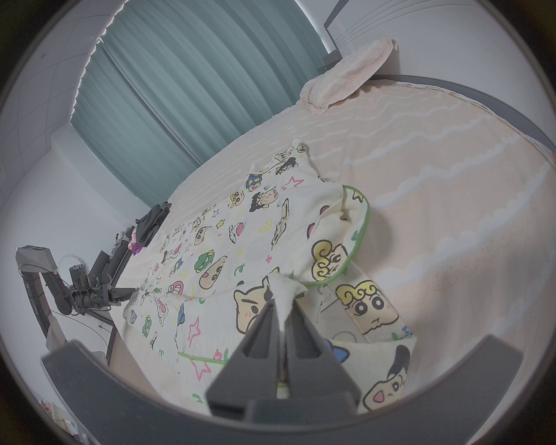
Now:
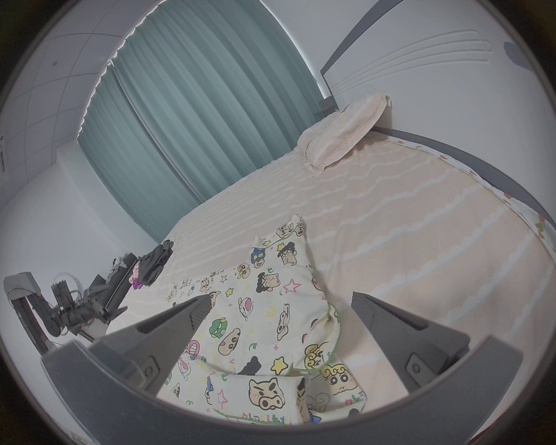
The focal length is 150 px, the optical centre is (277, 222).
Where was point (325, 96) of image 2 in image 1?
[329, 51]
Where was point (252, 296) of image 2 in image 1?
[245, 219]
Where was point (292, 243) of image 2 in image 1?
[292, 158]
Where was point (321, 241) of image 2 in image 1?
[326, 156]
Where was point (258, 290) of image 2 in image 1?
[251, 210]
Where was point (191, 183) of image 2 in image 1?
[189, 147]
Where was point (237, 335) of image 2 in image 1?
[223, 262]
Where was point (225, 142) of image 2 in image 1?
[223, 101]
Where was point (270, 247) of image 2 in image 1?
[268, 171]
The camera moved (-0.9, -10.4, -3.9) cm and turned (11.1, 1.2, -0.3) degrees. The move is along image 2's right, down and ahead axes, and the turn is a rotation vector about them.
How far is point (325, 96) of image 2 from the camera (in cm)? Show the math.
Match in image 1: (329, 51)
Lens distortion: too large to triangulate
Estimated depth ≈ 106.6 cm
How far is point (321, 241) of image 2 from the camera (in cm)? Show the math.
Match in image 1: (326, 156)
Lens distortion: too large to triangulate
Estimated depth ≈ 29.7 cm
